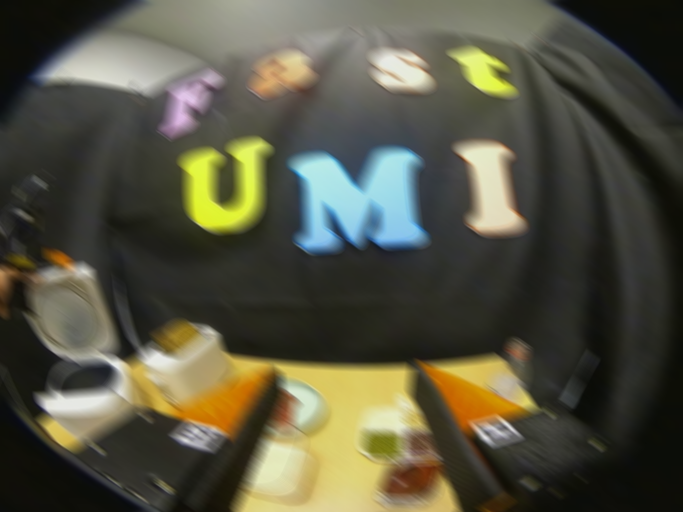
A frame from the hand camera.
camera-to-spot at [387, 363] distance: 679 millimetres
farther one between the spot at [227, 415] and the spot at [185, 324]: the spot at [185, 324]
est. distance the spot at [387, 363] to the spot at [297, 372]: 260 millimetres
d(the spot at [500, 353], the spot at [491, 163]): 630 millimetres
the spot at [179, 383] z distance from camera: 376 millimetres
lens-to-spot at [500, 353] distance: 625 millimetres
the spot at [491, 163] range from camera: 583 millimetres
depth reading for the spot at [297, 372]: 595 millimetres
